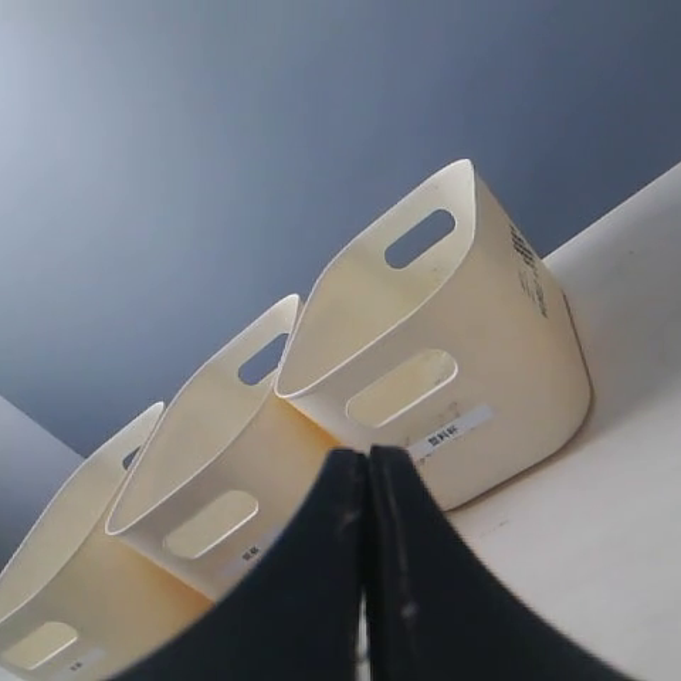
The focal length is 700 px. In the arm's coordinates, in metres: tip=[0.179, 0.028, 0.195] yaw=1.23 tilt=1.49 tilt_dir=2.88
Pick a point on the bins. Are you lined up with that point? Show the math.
Bins: at (453, 342)
Going straight down, the gripper lands: below the picture
Offset right in the picture ≈ -0.043 m
Offset up in the picture ≈ 0.266 m
Picture right, in the arm's axes = (cos(yaw), sin(yaw)) = (cos(1.23), sin(1.23)) = (0.334, 0.942)
Picture up, in the arm's axes = (-sin(yaw), cos(yaw)) = (-0.942, 0.334)
Move = offset right × picture right + offset up × picture up = -0.043 × (0.334, 0.942) + 0.266 × (-0.942, 0.334) = (-0.265, 0.048) m
Target = tip + move = (0.179, 0.028) + (-0.265, 0.048) = (-0.086, 0.076) m
Length of the move = √((-0.265)² + 0.048²) = 0.269 m
Lined up (within 0.02 m)? 0.269 ≥ 0.02, so no
